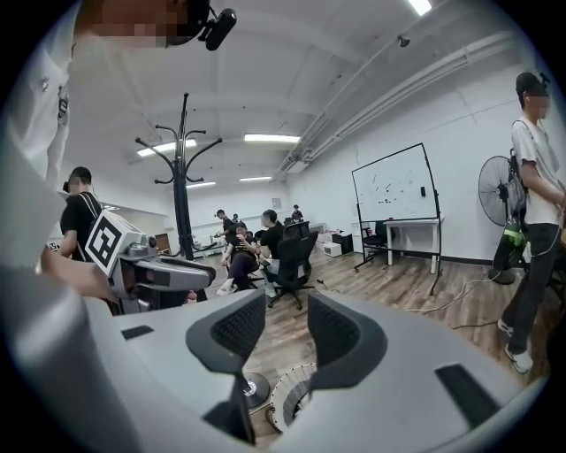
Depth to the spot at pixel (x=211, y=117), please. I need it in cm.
The estimated depth of the spot at pixel (x=211, y=117) from the camera is 225.2 cm.
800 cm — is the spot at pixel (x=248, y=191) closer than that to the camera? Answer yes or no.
Yes.
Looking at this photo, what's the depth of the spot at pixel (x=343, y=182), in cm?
The spot at pixel (x=343, y=182) sits 327.3 cm from the camera.
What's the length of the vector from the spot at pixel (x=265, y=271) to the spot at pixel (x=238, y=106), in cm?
The distance separating the spot at pixel (x=265, y=271) and the spot at pixel (x=238, y=106) is roughly 324.5 cm.
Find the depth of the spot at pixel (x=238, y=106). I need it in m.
The spot at pixel (x=238, y=106) has a depth from the camera of 2.191 m.
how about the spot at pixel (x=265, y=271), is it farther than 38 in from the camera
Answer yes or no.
Yes.
